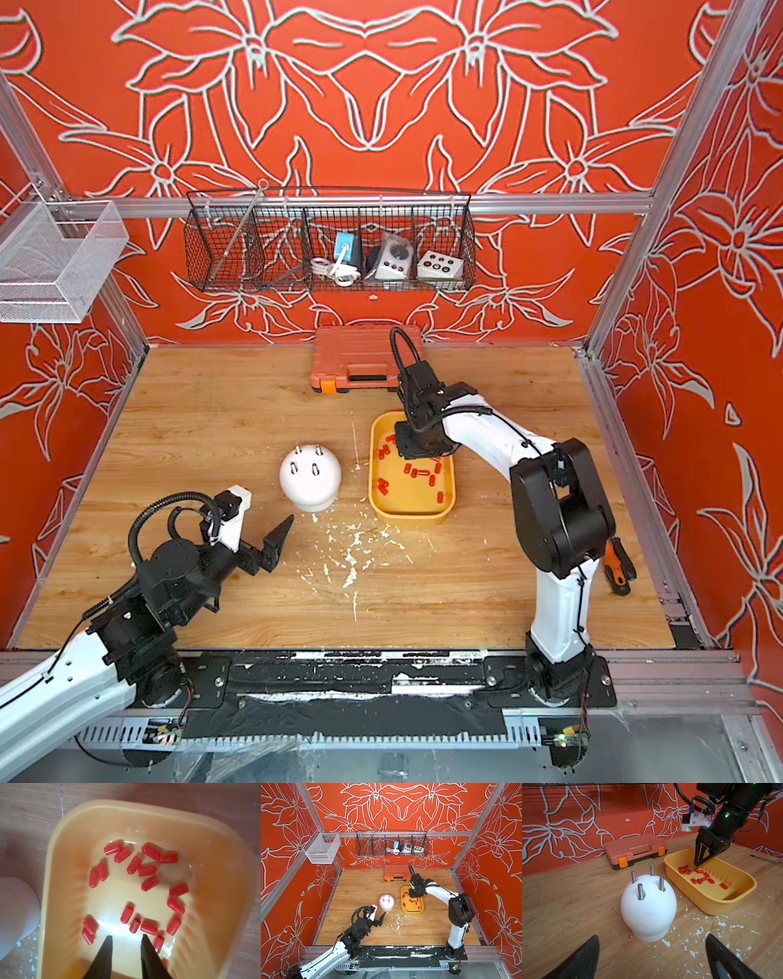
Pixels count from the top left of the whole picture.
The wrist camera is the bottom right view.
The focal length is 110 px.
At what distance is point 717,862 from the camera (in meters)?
0.37

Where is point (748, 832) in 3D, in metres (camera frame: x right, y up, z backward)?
(0.551, 0.257, -0.623)

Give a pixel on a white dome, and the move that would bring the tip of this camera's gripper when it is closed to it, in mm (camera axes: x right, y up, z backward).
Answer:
(647, 905), offset (-7, 11, -86)

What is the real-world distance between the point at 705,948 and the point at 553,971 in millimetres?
244

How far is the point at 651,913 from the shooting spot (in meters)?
0.18

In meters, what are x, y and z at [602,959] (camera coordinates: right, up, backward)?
(-0.097, -0.143, -0.216)

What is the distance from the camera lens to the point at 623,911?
20.3 cm

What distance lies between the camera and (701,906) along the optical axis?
0.28 metres

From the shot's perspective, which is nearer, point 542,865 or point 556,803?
point 556,803

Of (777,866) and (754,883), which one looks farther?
(777,866)

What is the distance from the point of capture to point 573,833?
0.47m

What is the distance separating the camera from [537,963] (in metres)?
0.21

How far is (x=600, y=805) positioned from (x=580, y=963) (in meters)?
0.56

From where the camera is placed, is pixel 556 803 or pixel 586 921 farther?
pixel 556 803

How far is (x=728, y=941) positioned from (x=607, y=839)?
1.926 feet

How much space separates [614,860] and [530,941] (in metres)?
0.29

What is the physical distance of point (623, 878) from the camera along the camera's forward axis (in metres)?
0.41

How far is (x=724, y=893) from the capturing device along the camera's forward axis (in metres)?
0.34
